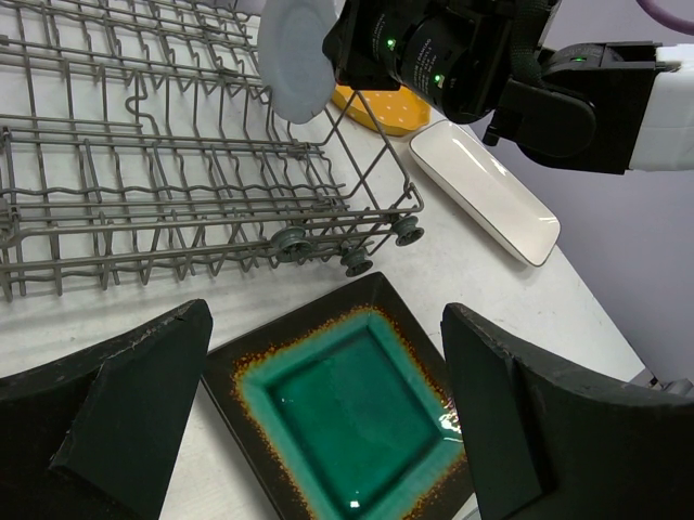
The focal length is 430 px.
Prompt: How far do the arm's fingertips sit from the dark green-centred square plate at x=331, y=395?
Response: 22.5 cm

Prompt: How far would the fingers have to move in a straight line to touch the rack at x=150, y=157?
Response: 33.6 cm

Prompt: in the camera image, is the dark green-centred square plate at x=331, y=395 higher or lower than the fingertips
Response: lower

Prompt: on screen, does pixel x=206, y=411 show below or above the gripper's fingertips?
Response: below

